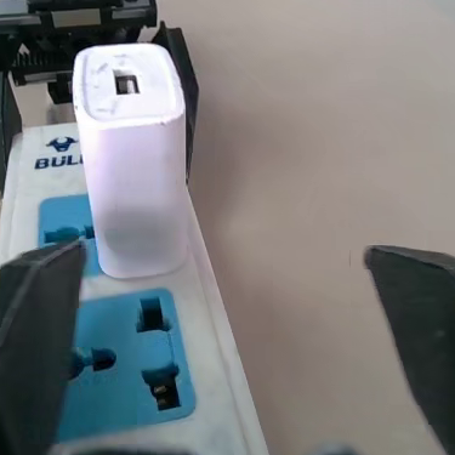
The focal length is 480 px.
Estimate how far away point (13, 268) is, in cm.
7.7
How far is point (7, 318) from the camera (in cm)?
6.6
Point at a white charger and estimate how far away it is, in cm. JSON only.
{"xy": [129, 164], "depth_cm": 11.0}
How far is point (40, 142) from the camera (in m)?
0.170
